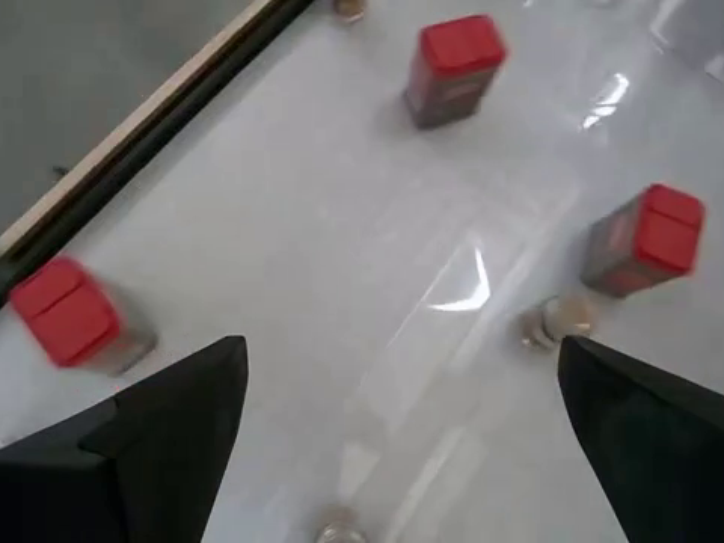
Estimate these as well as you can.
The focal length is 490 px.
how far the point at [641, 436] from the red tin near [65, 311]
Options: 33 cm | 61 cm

33 cm

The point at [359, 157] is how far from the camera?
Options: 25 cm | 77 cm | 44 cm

44 cm

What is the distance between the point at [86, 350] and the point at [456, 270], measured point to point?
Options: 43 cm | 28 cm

28 cm

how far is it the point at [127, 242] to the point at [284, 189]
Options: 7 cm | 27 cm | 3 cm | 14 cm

14 cm

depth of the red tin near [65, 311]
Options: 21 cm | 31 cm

31 cm

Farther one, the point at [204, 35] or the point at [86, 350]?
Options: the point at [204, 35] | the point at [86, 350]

the point at [204, 35]

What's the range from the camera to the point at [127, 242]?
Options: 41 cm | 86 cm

41 cm

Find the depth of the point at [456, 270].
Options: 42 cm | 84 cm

42 cm

